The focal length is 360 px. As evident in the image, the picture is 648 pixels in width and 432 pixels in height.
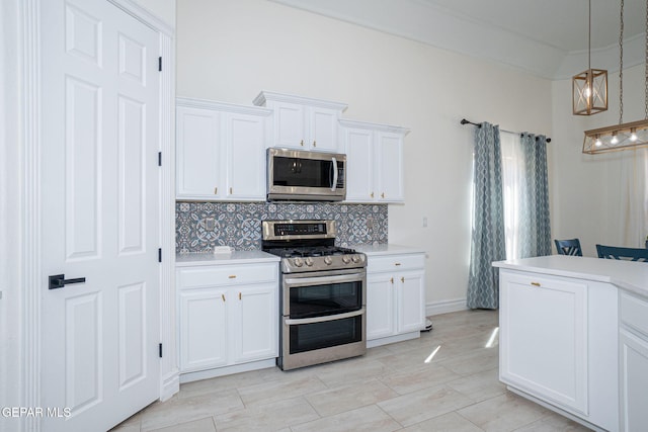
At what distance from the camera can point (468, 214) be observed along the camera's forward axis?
16.2 feet

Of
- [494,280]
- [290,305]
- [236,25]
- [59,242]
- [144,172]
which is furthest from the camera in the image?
[494,280]

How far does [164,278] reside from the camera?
8.25ft

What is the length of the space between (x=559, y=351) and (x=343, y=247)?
2034 millimetres

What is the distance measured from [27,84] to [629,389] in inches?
127

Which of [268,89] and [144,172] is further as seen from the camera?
[268,89]

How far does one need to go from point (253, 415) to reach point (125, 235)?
1.38 metres

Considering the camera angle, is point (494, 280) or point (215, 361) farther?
point (494, 280)

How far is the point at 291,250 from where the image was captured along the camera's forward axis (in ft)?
10.9

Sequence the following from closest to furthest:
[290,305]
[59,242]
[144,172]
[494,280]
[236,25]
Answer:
[59,242] → [144,172] → [290,305] → [236,25] → [494,280]

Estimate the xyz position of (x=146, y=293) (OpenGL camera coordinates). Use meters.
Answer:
(-1.16, -0.51, -2.38)

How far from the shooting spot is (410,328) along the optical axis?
3.65 meters

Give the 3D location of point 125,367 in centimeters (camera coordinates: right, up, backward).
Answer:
(-120, -92, -221)

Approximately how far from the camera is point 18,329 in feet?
5.39

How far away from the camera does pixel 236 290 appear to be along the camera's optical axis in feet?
9.34

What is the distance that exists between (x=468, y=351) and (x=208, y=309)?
7.80 feet

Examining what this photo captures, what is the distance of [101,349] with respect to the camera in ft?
6.76

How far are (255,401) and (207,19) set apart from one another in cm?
328

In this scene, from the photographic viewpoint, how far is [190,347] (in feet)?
8.86

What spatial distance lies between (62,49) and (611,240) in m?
6.67

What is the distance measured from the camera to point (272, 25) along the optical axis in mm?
3691

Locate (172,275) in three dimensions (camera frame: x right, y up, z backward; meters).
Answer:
(-1.08, -0.42, -2.59)
